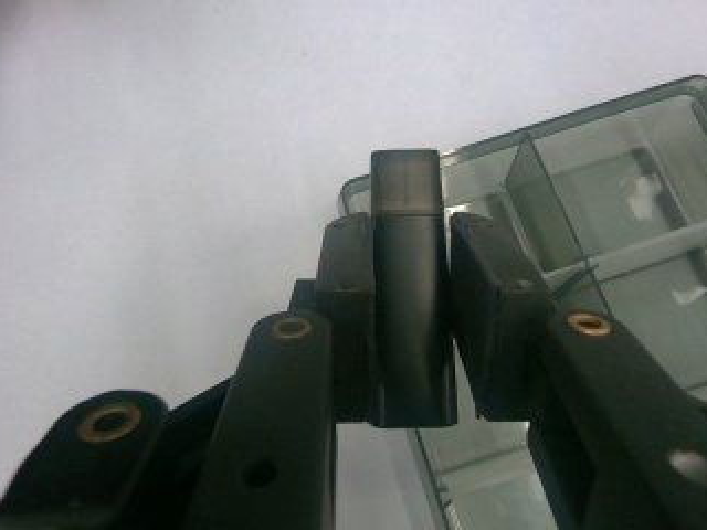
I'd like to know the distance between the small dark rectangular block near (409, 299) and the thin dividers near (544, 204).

8.3 cm

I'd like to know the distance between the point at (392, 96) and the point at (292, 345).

16.6 cm

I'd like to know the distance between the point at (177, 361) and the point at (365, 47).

15.9 cm

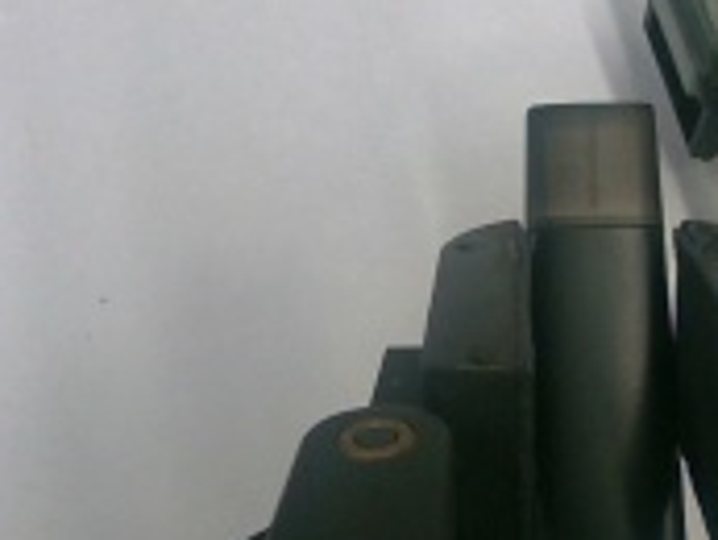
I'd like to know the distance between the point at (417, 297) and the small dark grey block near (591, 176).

5.6 cm

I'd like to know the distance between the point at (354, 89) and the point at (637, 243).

8.1 cm

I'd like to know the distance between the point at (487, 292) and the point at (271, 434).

6.9 cm

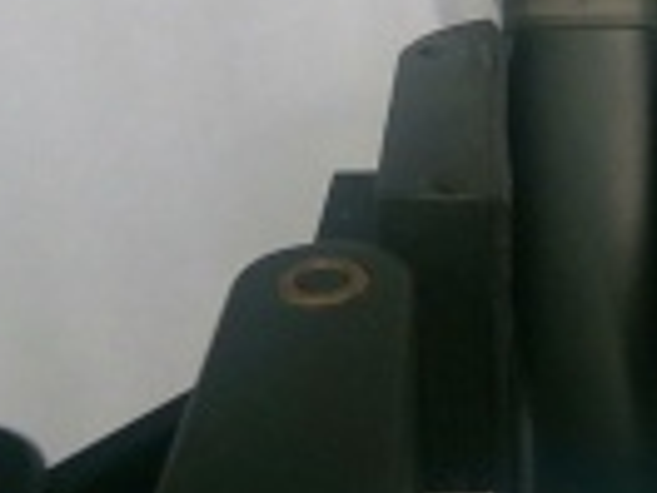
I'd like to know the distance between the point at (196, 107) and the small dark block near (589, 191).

11.6 cm

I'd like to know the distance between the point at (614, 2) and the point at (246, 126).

10.6 cm

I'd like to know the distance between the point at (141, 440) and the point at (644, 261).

4.6 cm

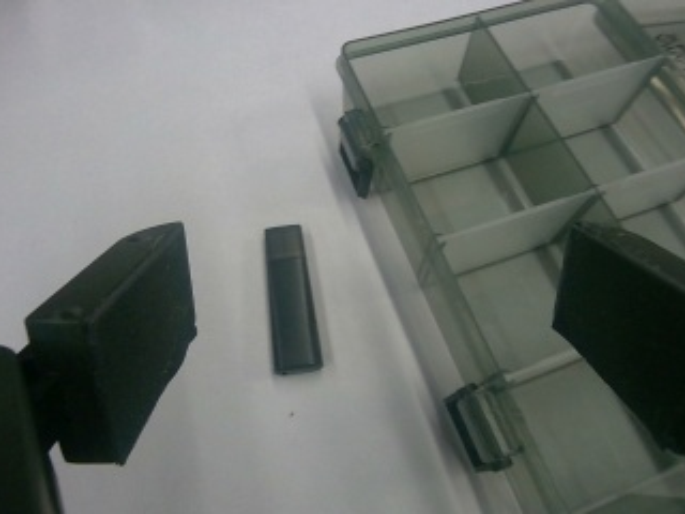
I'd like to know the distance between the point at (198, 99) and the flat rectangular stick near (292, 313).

12.6 cm

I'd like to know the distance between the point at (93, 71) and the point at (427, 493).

25.2 cm

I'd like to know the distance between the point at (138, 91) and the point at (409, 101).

13.8 cm

